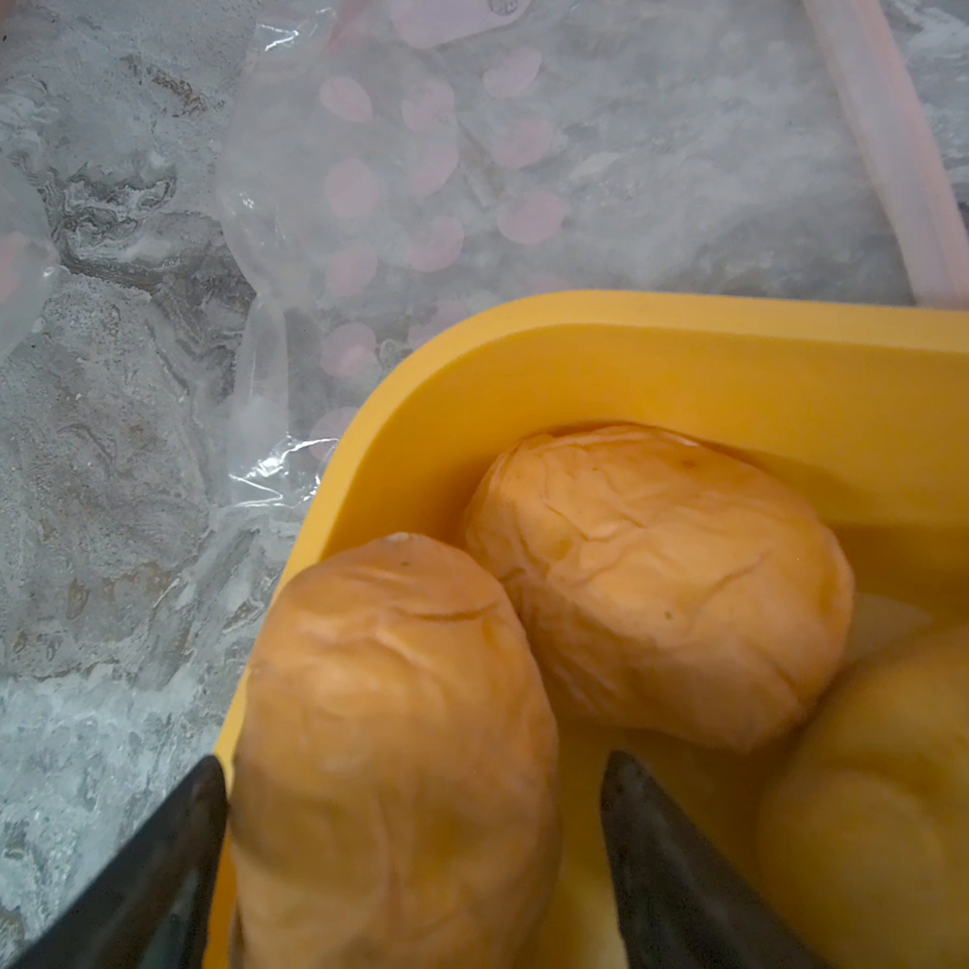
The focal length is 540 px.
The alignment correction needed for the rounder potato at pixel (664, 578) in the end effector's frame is 4.8 cm right and 2.4 cm up.
